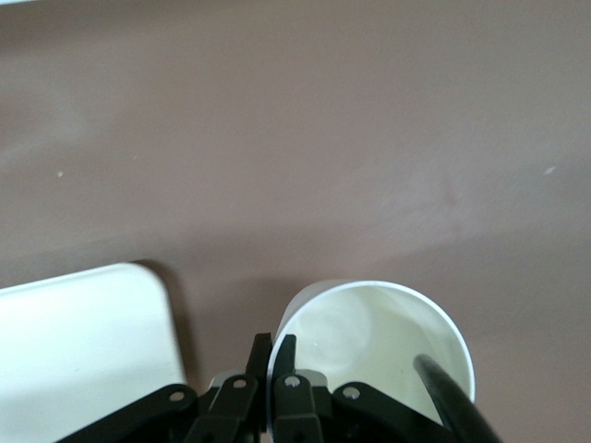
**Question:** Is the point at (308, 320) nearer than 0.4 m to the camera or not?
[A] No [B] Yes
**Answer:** B

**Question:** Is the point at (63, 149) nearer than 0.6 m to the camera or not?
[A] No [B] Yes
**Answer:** B

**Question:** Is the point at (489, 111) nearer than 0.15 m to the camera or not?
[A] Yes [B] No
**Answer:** B

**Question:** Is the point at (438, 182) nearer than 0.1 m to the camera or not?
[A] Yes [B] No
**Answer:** B

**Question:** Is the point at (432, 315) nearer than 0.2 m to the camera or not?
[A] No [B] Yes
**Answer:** B

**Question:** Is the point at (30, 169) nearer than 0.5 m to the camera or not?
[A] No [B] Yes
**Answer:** B

